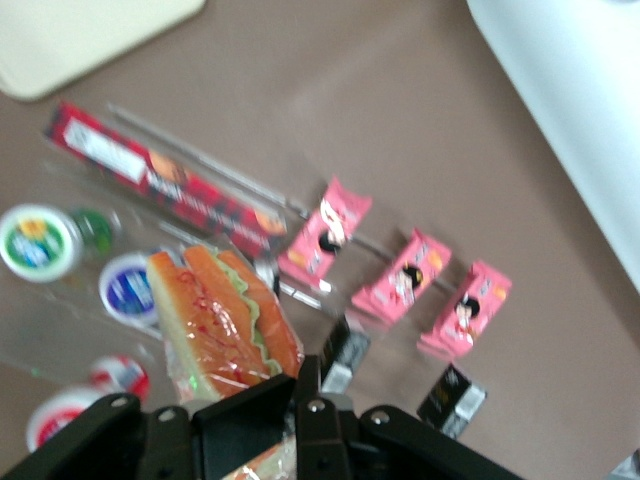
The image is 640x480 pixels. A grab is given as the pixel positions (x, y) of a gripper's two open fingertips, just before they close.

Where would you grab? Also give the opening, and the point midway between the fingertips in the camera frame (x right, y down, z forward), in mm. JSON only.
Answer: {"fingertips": [[329, 388], [360, 310]], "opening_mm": 88, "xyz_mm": [21, 114, 402]}

